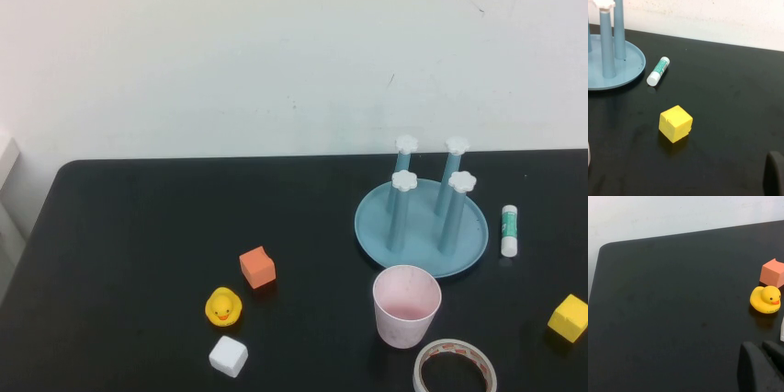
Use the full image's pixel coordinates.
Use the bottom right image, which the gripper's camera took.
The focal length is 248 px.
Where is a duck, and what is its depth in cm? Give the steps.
Position in the image: (765, 299)
Edges: (750, 299), (779, 299)
Apparent size = 779 - 750 = 29 px
Physical size ≈ 5.1 cm
Distance = focal length · physical size / apparent size = 248 · 5.1 / 29 = 43.6 cm
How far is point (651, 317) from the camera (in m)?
0.459
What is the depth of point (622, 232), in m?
0.723
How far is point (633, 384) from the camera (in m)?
0.356
